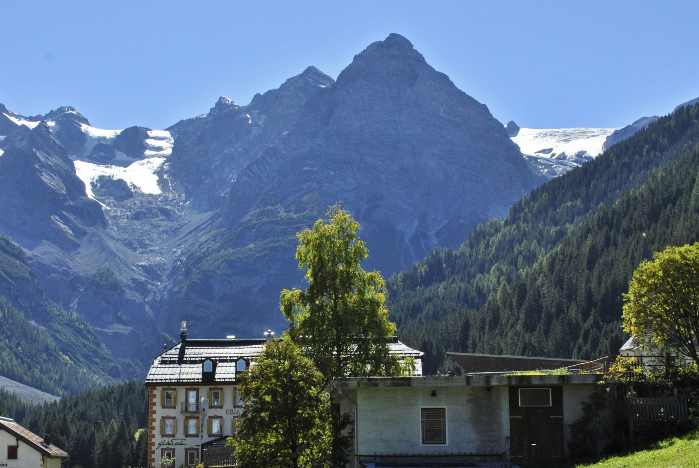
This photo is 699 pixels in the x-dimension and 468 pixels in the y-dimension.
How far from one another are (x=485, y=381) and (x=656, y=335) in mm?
7324

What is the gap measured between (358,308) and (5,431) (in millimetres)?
47421

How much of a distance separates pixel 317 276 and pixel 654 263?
18.4 metres

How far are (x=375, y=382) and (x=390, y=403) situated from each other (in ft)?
3.58

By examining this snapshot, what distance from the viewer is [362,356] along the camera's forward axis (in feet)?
147

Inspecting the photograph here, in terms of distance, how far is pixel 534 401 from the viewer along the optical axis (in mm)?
32939

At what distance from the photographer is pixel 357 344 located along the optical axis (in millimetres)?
45229

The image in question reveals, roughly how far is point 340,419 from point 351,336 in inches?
409

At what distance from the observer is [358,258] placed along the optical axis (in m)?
47.8

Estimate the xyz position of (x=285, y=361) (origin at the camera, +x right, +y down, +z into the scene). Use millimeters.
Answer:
(-2380, 4748, 32376)

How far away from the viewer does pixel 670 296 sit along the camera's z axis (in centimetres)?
3375

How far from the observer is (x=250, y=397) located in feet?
107

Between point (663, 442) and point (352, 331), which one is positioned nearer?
point (663, 442)

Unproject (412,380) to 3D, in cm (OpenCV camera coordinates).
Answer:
(234, 548, 3265)

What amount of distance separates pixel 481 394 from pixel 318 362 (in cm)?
1218

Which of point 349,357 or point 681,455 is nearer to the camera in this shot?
point 681,455

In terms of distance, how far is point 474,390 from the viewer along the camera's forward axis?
33.3 metres

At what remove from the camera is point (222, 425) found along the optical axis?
241 ft

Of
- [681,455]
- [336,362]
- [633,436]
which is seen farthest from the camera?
[336,362]

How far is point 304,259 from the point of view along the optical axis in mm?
47251

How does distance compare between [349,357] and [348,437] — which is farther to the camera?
[349,357]

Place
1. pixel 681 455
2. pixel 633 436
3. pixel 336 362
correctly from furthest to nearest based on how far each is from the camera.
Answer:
pixel 336 362, pixel 633 436, pixel 681 455

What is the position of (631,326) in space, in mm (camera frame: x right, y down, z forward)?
(11339, 3752, 35470)
